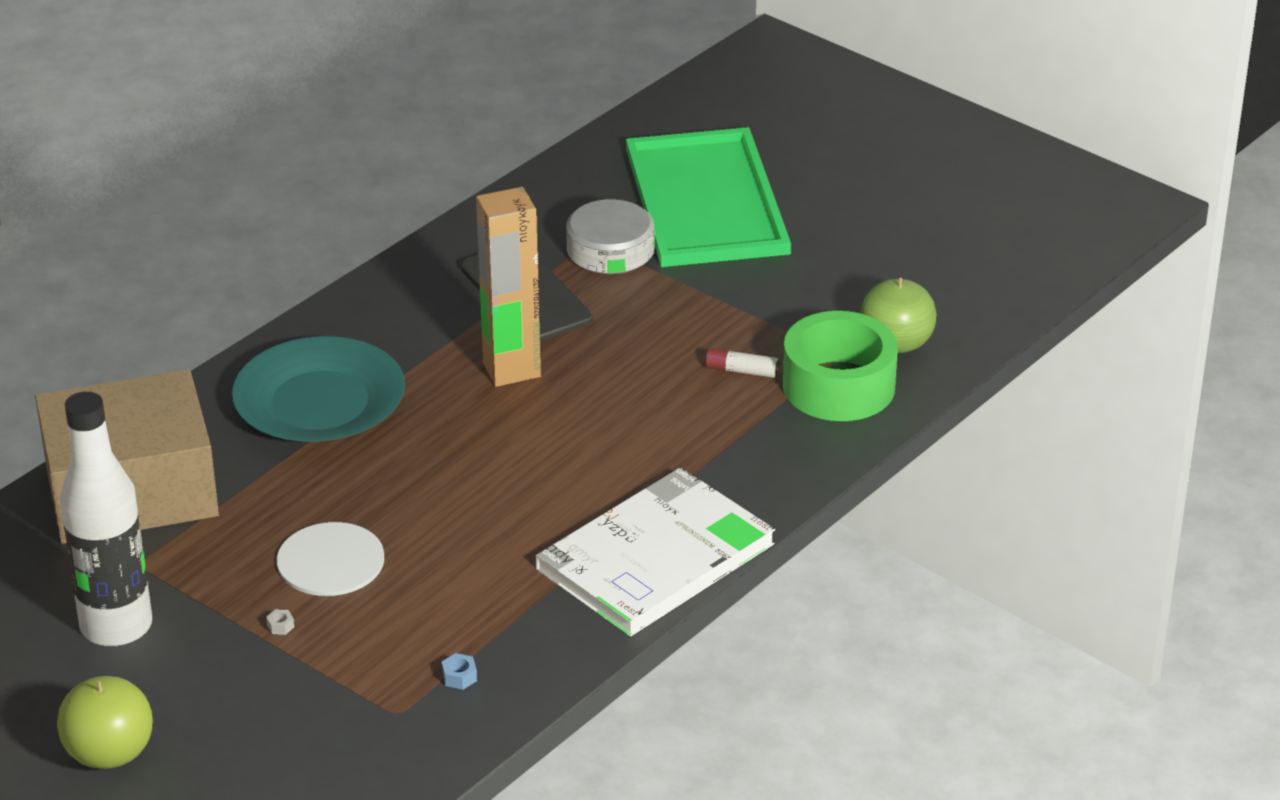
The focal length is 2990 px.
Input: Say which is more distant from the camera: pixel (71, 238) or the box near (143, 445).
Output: pixel (71, 238)
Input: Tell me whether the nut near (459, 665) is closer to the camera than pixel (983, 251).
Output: yes
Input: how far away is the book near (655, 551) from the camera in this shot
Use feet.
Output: 8.3 feet
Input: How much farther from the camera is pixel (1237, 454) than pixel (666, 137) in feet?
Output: 2.2 feet
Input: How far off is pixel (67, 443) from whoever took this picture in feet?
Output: 8.4 feet
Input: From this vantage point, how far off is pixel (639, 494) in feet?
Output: 8.5 feet
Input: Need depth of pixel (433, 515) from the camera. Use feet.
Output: 8.5 feet
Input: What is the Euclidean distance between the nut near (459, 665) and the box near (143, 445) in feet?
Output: 1.1 feet
